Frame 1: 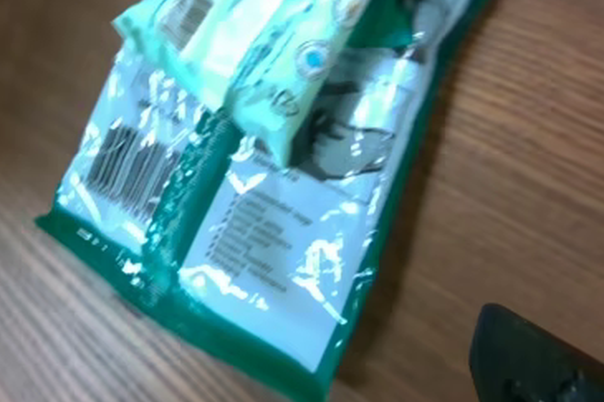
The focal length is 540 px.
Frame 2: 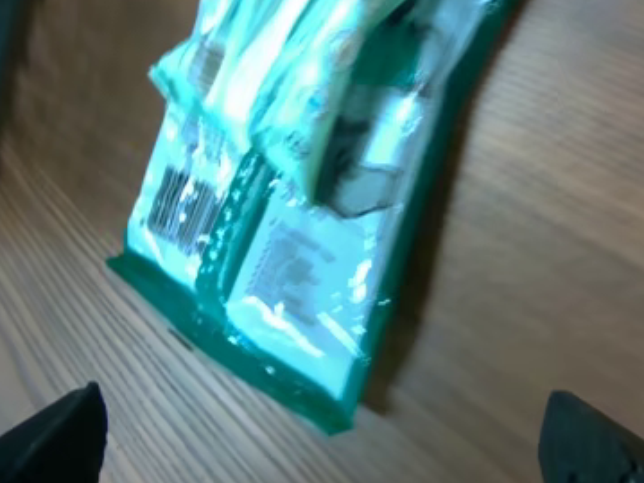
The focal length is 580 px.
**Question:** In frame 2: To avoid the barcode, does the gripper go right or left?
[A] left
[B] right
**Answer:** B

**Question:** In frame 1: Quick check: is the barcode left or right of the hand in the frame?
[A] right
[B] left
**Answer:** B

